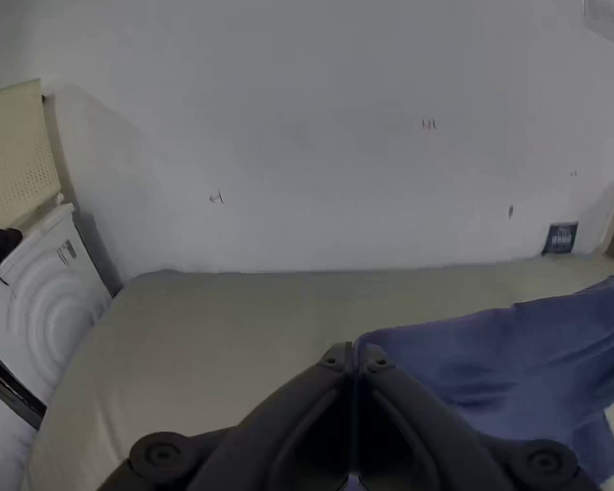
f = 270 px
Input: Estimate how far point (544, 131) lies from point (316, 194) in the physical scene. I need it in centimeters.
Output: 76.5 centimeters
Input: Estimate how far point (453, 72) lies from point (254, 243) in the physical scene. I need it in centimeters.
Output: 79.6 centimeters
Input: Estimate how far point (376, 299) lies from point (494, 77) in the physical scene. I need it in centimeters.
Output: 73.1 centimeters
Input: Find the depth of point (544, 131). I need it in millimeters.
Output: 575 millimeters
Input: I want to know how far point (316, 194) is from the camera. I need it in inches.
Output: 31.4 inches
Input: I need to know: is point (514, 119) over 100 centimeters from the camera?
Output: no
